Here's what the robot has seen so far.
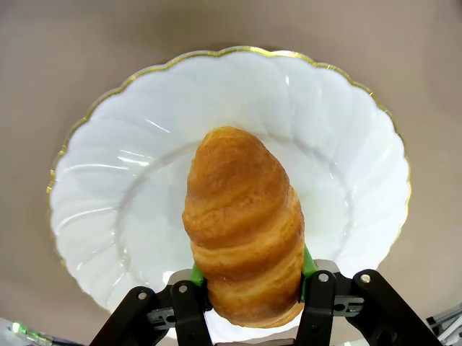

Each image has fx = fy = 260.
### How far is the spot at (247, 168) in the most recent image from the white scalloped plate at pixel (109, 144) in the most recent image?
About 61 millimeters.

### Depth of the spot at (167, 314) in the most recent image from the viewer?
It's 95 millimeters away.

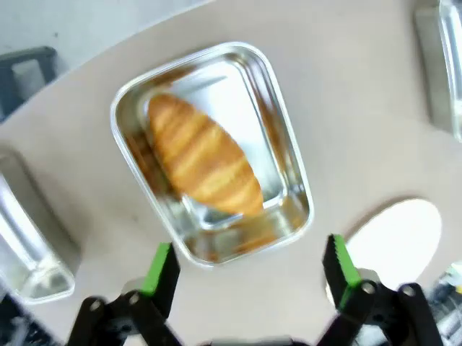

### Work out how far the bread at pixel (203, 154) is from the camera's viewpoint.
About 213 millimeters.

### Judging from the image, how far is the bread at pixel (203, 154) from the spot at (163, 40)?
roughly 112 millimeters

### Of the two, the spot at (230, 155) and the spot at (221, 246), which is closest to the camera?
That would be the spot at (230, 155).

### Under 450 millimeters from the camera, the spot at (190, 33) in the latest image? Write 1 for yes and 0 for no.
1

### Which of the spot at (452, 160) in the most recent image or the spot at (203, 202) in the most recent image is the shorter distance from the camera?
Going with the spot at (203, 202) in the most recent image.

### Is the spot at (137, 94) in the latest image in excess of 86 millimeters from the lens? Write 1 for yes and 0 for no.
1

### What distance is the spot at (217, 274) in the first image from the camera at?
Somewhere near 105 millimeters.

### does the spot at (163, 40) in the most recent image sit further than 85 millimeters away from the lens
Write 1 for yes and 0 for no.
1

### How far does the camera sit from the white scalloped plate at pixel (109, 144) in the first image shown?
It's about 106 millimeters away.

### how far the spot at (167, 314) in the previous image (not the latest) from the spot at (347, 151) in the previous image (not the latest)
Approximately 112 millimeters.

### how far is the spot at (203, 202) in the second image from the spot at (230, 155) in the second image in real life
Straight line: 48 millimeters.

